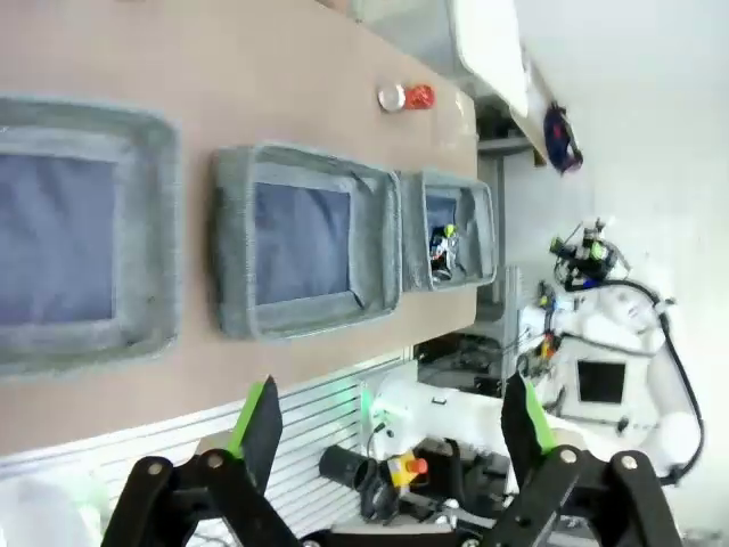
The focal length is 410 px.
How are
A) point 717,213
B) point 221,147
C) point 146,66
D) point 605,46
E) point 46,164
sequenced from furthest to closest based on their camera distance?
point 717,213 > point 605,46 > point 221,147 > point 146,66 > point 46,164

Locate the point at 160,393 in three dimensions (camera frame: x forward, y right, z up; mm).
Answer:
(413, -236, -128)

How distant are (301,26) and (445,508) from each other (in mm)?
1197

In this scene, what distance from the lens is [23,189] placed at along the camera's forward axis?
0.277 meters

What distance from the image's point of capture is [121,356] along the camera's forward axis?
32.0cm

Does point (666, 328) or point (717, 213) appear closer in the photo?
point (666, 328)

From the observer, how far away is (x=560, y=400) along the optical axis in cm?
264.4

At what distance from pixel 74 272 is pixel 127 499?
342 millimetres

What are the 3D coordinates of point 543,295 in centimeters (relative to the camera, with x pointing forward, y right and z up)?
(223.5, 99.8, -8.8)

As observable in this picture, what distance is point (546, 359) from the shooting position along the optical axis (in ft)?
7.386

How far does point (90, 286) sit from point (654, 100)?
366.0 centimetres

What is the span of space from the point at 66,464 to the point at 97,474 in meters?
0.051

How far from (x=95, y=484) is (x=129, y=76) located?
0.535m

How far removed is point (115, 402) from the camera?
14.63 inches

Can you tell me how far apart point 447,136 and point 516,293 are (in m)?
1.190

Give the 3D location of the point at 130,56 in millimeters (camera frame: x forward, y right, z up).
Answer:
(352, -262, 245)

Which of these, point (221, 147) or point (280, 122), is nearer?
point (221, 147)

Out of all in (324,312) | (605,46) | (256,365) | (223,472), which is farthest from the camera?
(605,46)

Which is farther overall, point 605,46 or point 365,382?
point 605,46

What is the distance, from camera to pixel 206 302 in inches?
18.12

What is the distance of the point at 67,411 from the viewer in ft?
1.067

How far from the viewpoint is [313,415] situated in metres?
0.817

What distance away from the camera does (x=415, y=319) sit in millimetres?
825
